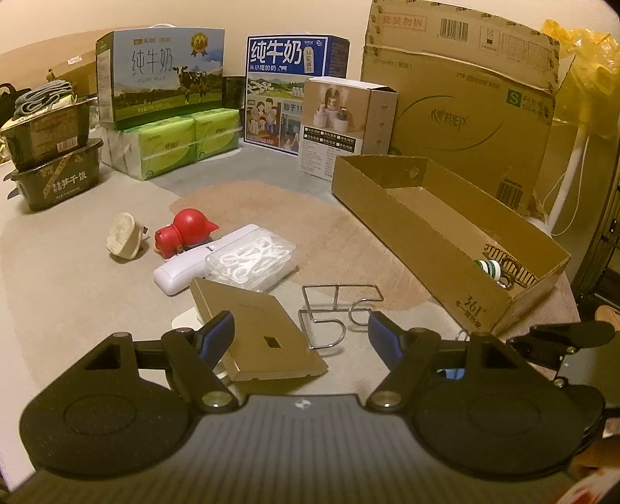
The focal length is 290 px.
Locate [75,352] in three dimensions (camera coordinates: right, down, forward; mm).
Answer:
(-195, 93, 178)

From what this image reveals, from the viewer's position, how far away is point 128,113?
427 mm

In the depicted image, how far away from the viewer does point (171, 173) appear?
497mm

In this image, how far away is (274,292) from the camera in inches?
10.71

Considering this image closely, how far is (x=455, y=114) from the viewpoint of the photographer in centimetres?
44.1

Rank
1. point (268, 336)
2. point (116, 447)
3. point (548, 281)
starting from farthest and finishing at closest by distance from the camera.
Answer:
point (548, 281)
point (268, 336)
point (116, 447)

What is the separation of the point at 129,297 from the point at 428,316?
294 mm

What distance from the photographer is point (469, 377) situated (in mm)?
61

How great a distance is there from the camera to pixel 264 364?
164 millimetres

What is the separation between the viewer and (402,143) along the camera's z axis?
0.532 meters

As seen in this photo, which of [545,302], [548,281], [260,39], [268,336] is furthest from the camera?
[260,39]

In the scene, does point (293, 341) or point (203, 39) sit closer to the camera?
point (293, 341)

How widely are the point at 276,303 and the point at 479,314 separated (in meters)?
0.187

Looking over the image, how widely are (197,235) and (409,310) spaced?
0.234 meters

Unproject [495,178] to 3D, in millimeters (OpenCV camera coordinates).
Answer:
(368, -126, 453)

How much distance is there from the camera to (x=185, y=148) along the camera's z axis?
508 mm

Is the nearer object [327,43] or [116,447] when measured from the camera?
[116,447]

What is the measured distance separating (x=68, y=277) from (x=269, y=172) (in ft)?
1.258

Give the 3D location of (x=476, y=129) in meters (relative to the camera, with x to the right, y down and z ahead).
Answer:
(0.321, -0.213, 0.431)

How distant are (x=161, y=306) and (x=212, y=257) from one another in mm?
68

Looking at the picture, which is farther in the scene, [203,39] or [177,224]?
[203,39]

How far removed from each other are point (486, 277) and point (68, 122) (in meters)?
0.627

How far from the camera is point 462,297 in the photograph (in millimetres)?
245
